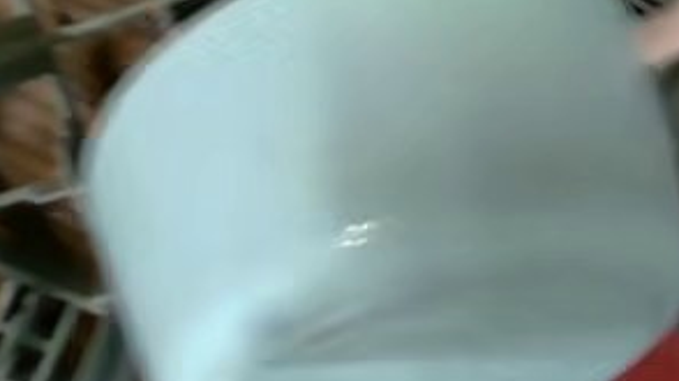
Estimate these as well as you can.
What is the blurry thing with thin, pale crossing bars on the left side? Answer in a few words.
A wire rack

the depth at the surface at (506, 303)?
The estimated depth of the surface at (506, 303) from the camera is 4.6 inches.

What's the range from the camera to the surface at (557, 61)?
The surface at (557, 61) has a depth from the camera of 4.7 inches.

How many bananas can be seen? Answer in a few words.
None are visible

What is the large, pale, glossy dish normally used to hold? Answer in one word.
Food

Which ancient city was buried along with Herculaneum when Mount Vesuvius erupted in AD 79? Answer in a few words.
Pompeii

